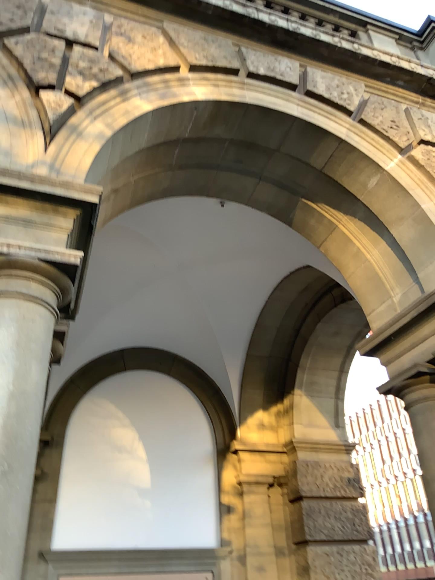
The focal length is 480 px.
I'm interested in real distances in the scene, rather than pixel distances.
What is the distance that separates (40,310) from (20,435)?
0.55 m

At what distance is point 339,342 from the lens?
422 cm

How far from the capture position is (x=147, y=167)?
148 inches

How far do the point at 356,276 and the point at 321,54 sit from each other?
1930 millimetres

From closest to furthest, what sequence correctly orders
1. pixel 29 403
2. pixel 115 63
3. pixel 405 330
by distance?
pixel 29 403
pixel 115 63
pixel 405 330

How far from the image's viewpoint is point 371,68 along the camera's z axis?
4.25m

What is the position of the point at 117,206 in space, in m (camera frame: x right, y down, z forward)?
(-0.81, -0.64, 3.96)

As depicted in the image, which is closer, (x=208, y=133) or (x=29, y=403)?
(x=29, y=403)

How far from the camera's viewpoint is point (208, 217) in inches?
185

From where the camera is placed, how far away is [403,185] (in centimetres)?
369

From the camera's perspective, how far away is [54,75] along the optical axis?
2.89 m

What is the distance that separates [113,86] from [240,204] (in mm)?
1781

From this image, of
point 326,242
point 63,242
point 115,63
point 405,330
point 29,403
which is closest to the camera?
point 29,403

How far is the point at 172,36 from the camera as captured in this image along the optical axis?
3557 mm

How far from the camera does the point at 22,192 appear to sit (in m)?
2.36

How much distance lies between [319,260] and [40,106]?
9.62 ft

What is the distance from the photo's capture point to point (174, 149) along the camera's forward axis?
3.78m

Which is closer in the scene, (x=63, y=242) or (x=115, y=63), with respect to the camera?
(x=63, y=242)

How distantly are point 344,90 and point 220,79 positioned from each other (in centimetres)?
111

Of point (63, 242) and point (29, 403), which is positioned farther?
point (63, 242)

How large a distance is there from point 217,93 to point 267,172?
93 centimetres

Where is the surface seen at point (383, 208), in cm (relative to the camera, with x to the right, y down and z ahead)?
(133, -60, 384)

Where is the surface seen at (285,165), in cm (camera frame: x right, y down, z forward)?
(59, -102, 412)
